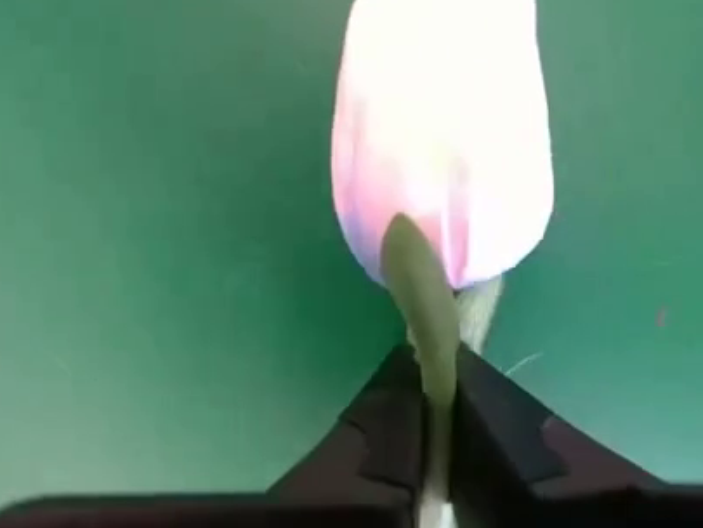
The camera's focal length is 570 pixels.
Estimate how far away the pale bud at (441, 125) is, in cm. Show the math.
Physical size ~ 3.8 cm
Endpoints: (334, 125), (547, 125)
Size in pixels = 547 - 334 = 213 px
Depth = focal length * physical size / size in pixels = 570 * 3.8 / 213 = 10.2 cm
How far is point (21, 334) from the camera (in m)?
0.115
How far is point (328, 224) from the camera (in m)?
0.110
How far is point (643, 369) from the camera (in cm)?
11.2
